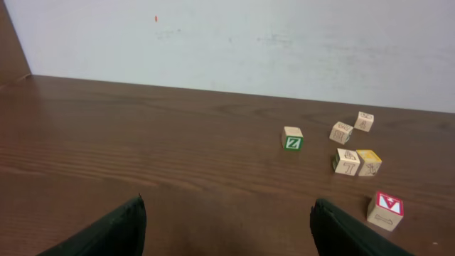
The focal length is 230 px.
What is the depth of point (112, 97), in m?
0.531
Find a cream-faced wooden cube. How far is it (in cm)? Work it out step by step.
Pixel: (384, 212)
Edge pixels: (379, 225), (392, 197)
Size in the image = √((392 - 379)² + (225 - 197)²) = 31 px
Real size ≈ 3.9 cm
Distance from the camera = focal length × real size / size in the image = 230 × 3.9 / 31 = 28.9 cm
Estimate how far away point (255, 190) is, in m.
0.322
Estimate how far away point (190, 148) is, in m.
0.390
